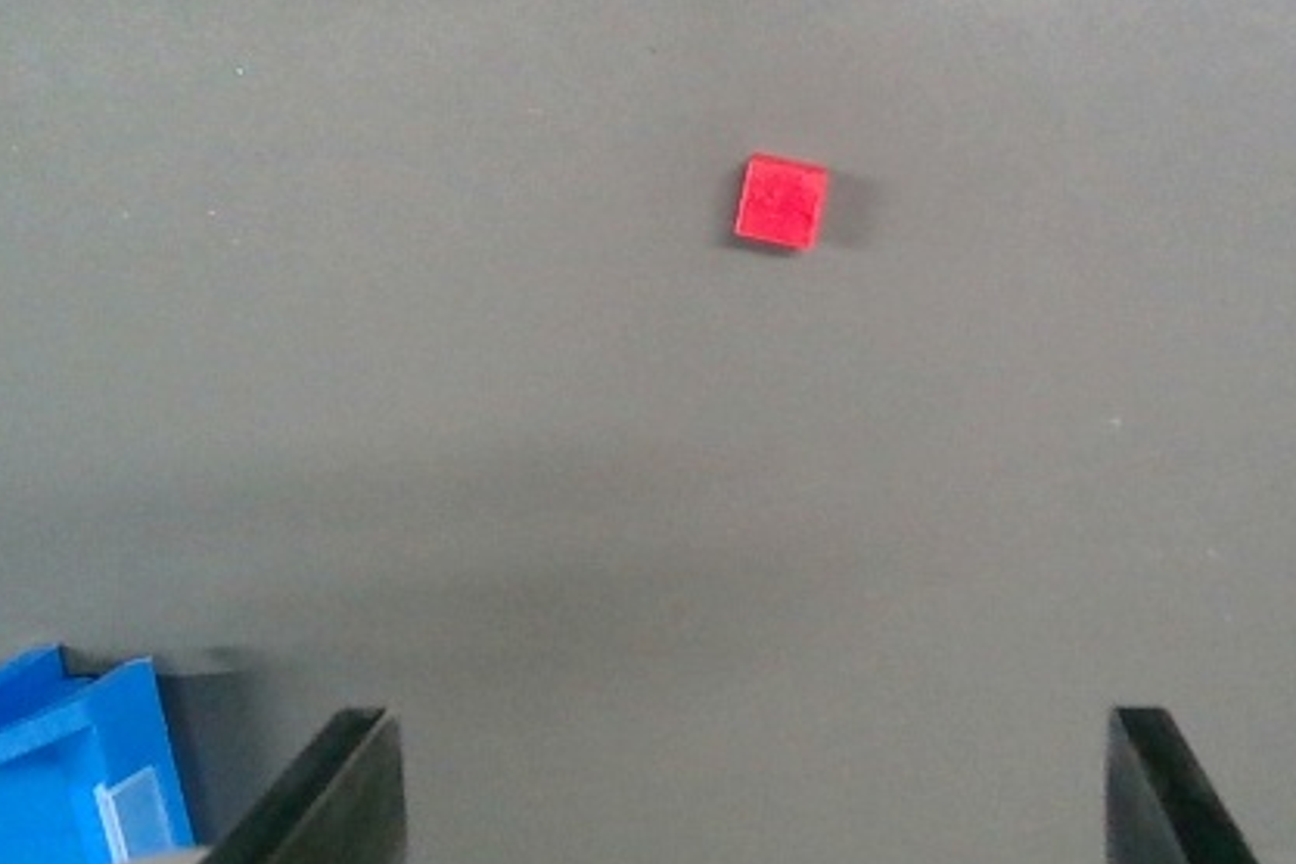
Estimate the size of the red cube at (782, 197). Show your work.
Real size ≈ 3.9 cm
Edge pixels: (774, 243), (790, 160)
Size in pixels = √((790 − 774)² + (243 − 160)²) = 85 px
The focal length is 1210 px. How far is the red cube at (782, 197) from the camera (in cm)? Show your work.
Depth = focal length × real size / size in pixels = 1210 × 3.9 / 85 = 55.5 cm
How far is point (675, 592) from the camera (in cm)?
61.5
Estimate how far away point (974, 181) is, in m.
0.575
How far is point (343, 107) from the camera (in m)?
0.570
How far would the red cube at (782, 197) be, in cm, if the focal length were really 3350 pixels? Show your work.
Depth = focal length × real size / size in pixels = 3350 × 3.9 / 85 = 153.7 cm
